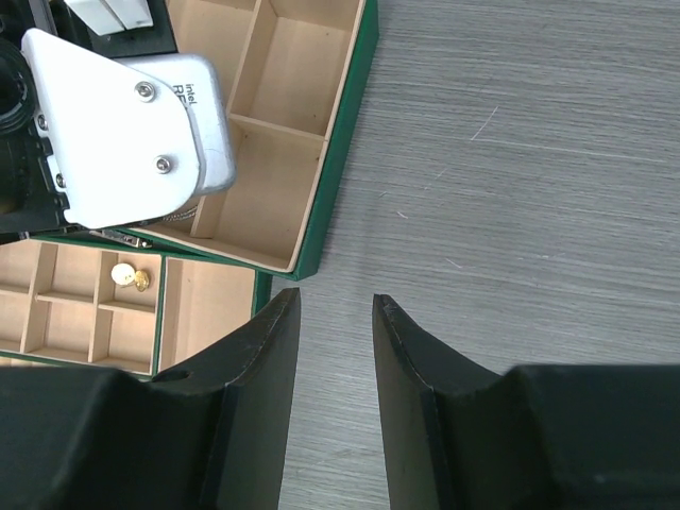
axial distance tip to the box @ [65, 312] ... 8.0 cm
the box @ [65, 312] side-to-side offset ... left by 20.2 cm
